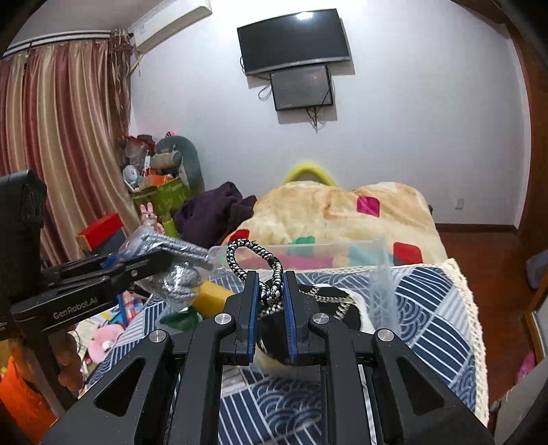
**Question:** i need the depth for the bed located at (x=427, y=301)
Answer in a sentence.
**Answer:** Looking through the camera, the bed located at (x=427, y=301) is about 0.6 ft away.

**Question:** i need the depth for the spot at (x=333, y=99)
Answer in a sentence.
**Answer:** Looking through the camera, the spot at (x=333, y=99) is about 3.9 ft away.

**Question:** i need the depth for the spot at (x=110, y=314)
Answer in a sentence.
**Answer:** Looking through the camera, the spot at (x=110, y=314) is about 2.0 ft away.

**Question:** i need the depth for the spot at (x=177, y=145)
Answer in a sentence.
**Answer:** Looking through the camera, the spot at (x=177, y=145) is about 5.2 ft away.

